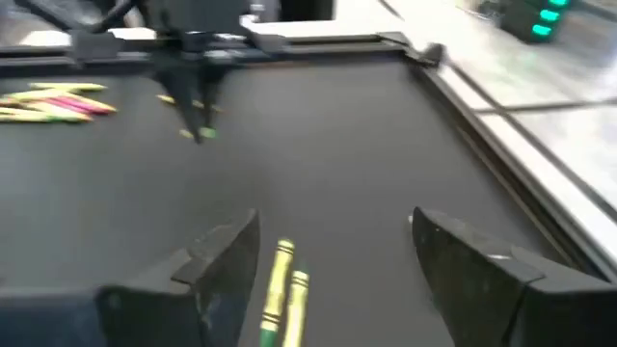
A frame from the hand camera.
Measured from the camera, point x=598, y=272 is 26.4 centimeters away.
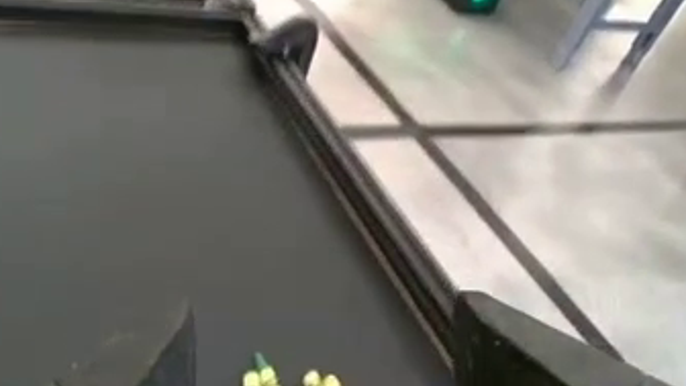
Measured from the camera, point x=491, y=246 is 198.7 centimeters away.
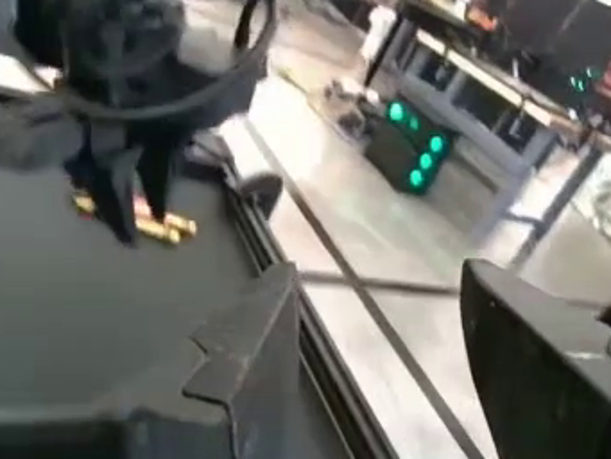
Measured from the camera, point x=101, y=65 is 29.3 centimeters away.
